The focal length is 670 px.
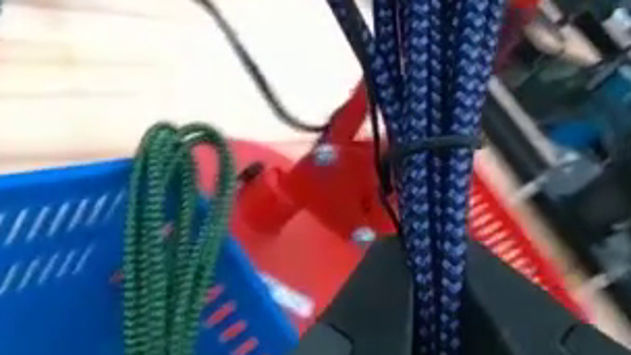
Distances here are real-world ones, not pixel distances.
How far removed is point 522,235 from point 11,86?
29.0 centimetres

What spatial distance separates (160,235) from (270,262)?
84 millimetres

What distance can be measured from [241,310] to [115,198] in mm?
54

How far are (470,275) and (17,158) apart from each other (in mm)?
221

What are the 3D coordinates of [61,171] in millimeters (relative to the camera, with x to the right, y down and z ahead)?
(-71, -2, 196)

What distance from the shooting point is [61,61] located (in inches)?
12.43

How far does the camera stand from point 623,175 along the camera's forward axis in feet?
1.98

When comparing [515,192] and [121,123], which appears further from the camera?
[515,192]

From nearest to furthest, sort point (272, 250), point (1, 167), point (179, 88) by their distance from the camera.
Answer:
1. point (1, 167)
2. point (272, 250)
3. point (179, 88)

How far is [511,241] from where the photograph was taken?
0.41m

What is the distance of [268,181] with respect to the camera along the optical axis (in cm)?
28.1

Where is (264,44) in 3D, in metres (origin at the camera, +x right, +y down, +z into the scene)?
(-0.035, -0.092, 0.468)

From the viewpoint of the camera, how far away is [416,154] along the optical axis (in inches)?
3.37

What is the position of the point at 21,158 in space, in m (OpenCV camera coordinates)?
(-0.111, -0.007, 0.265)

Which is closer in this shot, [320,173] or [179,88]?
[320,173]

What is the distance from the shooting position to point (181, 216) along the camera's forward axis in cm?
20.7

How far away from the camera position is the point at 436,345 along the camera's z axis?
0.09 m

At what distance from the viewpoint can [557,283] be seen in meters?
0.40

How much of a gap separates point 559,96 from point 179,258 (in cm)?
206.5

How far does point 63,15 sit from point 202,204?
176mm

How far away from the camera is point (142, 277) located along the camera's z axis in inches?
7.64

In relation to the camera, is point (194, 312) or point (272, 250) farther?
point (272, 250)

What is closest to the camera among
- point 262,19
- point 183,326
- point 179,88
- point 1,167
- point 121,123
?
point 183,326
